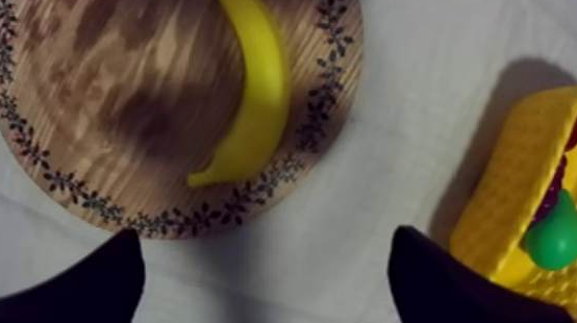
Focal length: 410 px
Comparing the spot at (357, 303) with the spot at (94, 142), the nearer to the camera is the spot at (94, 142).
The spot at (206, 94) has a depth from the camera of 29.0 cm.
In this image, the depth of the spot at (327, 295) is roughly 34.0 cm.
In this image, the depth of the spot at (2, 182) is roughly 29.1 cm.
